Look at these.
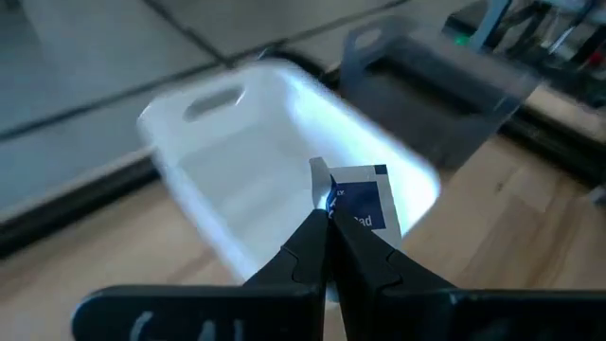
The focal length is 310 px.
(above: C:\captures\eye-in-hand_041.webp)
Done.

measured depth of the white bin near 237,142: 31.2 centimetres
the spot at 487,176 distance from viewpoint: 33.7 centimetres
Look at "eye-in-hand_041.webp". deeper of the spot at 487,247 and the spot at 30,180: The spot at 30,180
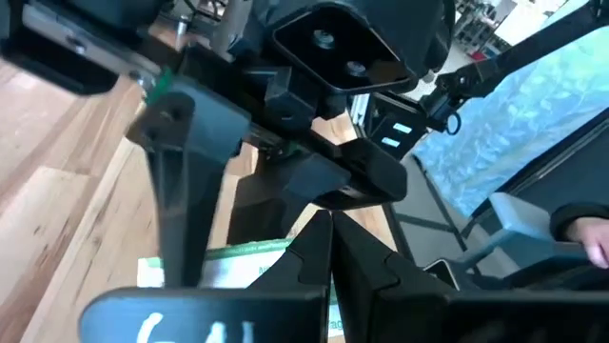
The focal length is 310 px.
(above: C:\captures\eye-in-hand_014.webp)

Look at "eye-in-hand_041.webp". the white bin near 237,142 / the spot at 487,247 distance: 25.8 centimetres
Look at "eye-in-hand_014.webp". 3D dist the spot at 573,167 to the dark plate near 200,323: 223.0 centimetres
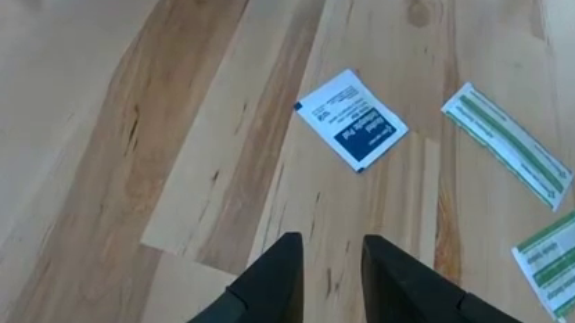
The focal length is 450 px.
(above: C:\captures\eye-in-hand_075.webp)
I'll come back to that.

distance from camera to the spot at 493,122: 28.2 centimetres
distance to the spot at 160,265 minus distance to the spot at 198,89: -5.0 centimetres
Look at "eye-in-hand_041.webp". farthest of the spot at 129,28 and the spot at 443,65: The spot at 129,28
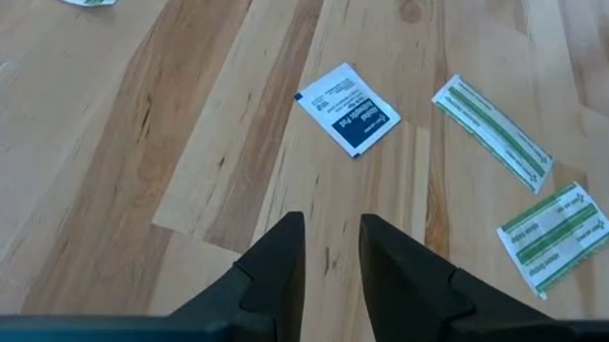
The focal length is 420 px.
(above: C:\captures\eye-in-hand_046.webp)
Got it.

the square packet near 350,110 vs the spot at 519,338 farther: The square packet near 350,110
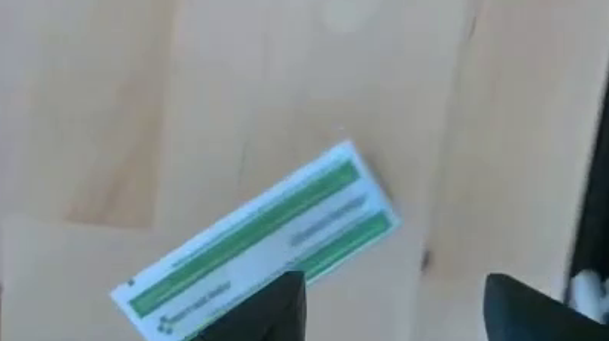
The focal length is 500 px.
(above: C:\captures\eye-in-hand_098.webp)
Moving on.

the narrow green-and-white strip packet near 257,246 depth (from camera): 15.9 centimetres
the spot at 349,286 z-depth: 16.1 centimetres
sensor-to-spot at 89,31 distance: 15.4 centimetres
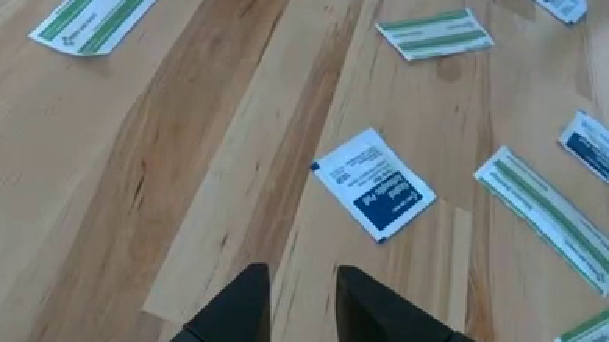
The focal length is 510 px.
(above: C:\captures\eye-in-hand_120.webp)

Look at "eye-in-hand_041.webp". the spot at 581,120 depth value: 39.4 centimetres
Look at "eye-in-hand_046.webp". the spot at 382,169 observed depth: 23.5 centimetres
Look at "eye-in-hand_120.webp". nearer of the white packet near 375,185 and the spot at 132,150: The spot at 132,150
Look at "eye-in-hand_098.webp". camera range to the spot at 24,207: 15.9 centimetres
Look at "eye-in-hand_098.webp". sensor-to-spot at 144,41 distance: 15.4 centimetres
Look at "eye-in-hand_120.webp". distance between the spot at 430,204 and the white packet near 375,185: 3.0 centimetres
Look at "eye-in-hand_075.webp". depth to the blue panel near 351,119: 24.7 centimetres
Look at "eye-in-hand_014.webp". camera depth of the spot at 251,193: 15.4 centimetres
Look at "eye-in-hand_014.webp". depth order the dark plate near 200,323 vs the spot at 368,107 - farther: The spot at 368,107
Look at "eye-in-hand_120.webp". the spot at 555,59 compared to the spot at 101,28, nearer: The spot at 101,28
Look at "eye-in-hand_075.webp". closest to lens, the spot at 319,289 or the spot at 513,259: The spot at 319,289
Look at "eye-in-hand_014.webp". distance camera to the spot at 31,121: 26.5 centimetres
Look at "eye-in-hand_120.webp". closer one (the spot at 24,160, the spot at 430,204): The spot at 24,160
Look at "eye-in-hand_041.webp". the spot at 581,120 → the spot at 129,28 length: 240.6 centimetres
